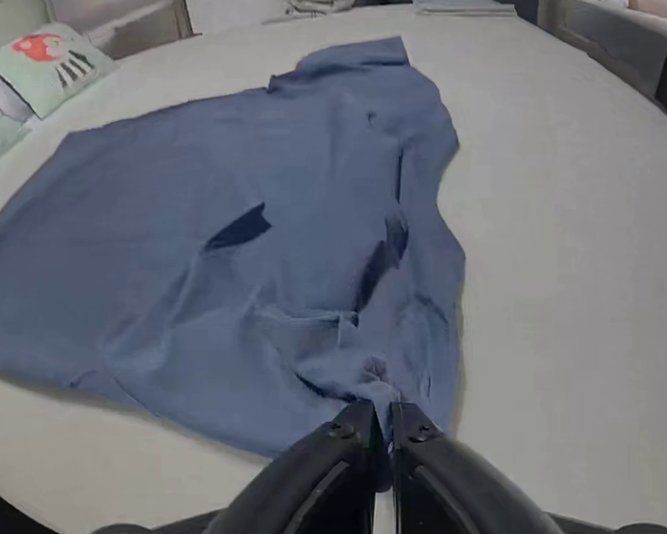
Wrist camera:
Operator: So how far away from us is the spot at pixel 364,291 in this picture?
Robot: 8.2 inches.
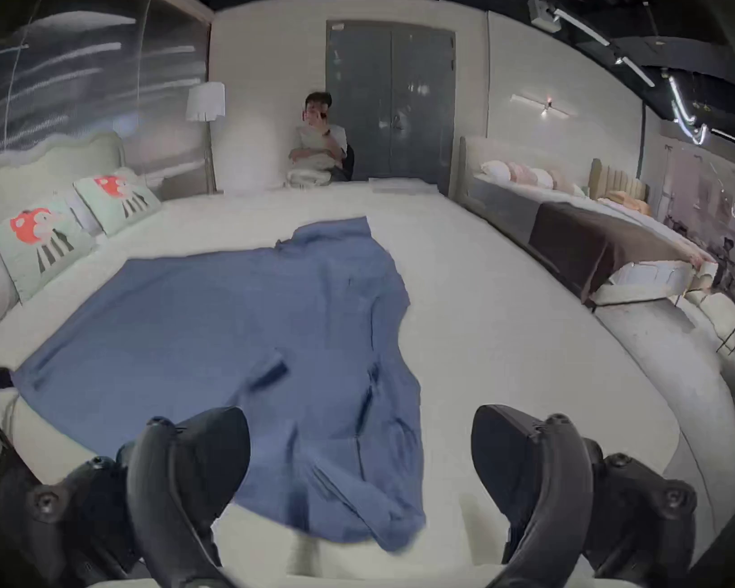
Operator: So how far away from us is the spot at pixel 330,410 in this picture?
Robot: 8.2 inches.
